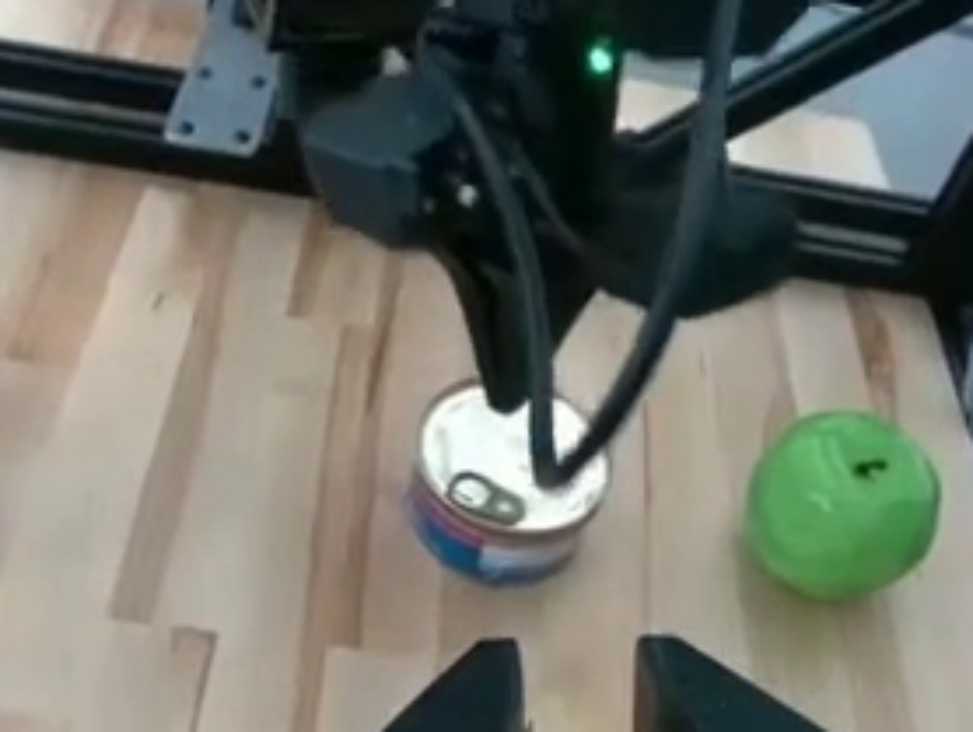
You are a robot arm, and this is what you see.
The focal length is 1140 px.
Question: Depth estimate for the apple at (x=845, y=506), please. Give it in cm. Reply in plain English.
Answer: Measured from the camera, the apple at (x=845, y=506) is 46.3 cm away.

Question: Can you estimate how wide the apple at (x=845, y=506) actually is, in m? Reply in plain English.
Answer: In reality, the apple at (x=845, y=506) is 0.079 m wide.

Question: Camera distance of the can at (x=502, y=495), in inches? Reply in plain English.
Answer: The can at (x=502, y=495) lies at roughly 18.3 in from the camera.

